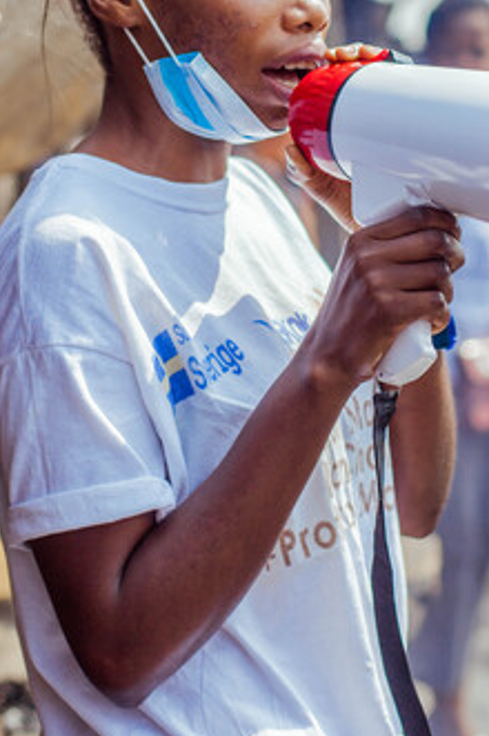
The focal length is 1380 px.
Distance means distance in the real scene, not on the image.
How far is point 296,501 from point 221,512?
109 millimetres

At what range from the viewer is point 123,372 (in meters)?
1.30

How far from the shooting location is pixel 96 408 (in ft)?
4.15

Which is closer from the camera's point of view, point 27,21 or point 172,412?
point 172,412

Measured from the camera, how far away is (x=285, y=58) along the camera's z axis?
1477mm

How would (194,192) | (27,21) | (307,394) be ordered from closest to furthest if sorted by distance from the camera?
(307,394) → (194,192) → (27,21)

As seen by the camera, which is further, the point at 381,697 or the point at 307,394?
the point at 381,697

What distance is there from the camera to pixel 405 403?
5.46 feet

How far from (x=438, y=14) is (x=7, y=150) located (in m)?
1.87

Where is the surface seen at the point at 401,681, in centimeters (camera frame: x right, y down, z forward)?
(17, 33, 150)

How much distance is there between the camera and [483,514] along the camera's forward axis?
14.7ft

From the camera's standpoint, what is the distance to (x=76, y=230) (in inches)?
51.9

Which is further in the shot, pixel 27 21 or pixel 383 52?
pixel 27 21

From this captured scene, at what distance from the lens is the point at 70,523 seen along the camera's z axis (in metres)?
1.25

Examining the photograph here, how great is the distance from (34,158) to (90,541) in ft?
6.45

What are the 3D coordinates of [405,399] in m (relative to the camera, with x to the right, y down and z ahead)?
(0.19, 0.04, 1.66)

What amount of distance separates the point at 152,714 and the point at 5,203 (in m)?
3.65

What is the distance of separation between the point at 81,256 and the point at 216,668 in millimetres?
428

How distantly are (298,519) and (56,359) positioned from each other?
1.12 feet

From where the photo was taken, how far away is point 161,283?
1.38m

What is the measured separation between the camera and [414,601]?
5412mm

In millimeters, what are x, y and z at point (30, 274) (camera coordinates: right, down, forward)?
(-203, -89, 1305)

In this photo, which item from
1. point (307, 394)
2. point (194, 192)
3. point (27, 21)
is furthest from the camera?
point (27, 21)
